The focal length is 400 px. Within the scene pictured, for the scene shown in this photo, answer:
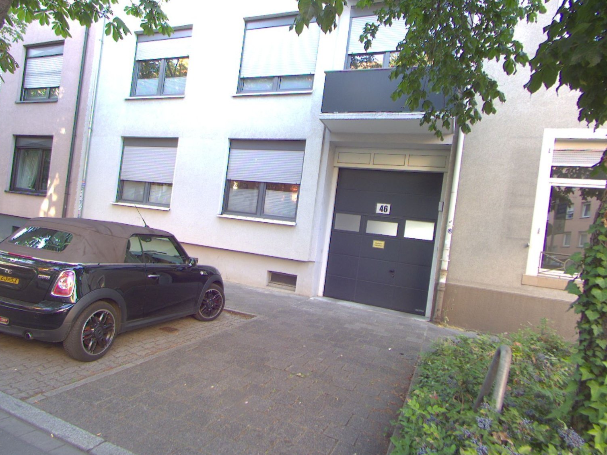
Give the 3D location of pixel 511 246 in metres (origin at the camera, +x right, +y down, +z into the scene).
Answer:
(3.89, 0.36, 7.79)

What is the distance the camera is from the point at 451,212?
812cm

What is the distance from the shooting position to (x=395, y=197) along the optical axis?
9.22m

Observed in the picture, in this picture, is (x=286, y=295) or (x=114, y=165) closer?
(x=286, y=295)

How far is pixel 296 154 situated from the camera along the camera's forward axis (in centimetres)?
948

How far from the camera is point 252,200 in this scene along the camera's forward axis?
392 inches

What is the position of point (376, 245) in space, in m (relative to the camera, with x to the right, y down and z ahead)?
(1.66, 0.41, 9.29)

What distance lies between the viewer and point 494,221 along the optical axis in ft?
26.0

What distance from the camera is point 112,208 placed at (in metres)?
11.3

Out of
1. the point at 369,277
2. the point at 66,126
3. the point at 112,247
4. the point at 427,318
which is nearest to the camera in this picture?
the point at 112,247

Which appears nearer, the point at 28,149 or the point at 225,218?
the point at 225,218

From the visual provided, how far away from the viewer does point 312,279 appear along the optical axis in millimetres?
9169

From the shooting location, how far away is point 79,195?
1182 centimetres

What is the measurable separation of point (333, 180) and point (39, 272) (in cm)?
701

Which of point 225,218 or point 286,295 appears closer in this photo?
point 286,295

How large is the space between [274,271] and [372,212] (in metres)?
2.66

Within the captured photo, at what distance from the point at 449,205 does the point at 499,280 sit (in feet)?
5.44

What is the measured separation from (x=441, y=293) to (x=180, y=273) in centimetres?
515

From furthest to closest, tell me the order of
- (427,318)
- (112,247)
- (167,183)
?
(167,183) > (427,318) > (112,247)

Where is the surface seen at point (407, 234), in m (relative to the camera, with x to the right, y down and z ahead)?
(2.31, 0.17, 9.10)

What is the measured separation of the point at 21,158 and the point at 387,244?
43.0 ft

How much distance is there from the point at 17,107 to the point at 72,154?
350 cm

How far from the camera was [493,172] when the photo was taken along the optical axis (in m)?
8.01
